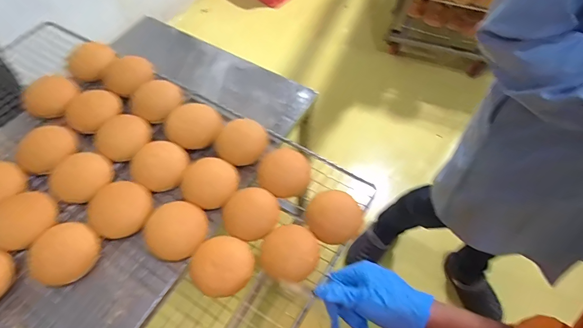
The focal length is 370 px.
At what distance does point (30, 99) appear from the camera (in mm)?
731

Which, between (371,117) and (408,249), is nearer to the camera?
(408,249)

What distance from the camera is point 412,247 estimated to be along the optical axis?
4.981 ft

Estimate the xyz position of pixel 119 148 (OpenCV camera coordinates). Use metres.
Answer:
(-0.325, -0.029, 0.708)

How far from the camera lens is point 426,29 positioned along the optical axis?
1.884 metres

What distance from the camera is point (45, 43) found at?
2.909 feet

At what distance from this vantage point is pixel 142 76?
783mm

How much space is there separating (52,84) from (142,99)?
17.0 centimetres

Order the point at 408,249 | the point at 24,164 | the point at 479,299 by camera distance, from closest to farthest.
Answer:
1. the point at 24,164
2. the point at 479,299
3. the point at 408,249

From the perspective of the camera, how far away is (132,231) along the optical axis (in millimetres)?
627

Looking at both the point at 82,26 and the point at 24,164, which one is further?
the point at 82,26

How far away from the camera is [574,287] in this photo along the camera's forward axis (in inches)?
55.90

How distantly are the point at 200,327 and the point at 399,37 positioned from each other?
6.287 feet

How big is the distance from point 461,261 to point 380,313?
1.138 m

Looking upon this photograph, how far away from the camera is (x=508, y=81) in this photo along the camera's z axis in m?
0.544

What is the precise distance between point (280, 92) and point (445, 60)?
60.48 inches

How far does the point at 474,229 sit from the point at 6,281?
35.24 inches

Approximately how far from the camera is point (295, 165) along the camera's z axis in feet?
2.219

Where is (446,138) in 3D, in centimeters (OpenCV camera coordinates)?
(76.2, -12.4, 183.9)

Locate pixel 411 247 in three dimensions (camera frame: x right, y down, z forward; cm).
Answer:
(48.7, 34.1, 151.8)

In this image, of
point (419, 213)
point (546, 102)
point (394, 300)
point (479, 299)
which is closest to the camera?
point (394, 300)

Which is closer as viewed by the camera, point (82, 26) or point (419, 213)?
point (419, 213)

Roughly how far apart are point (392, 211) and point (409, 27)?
1.172 meters
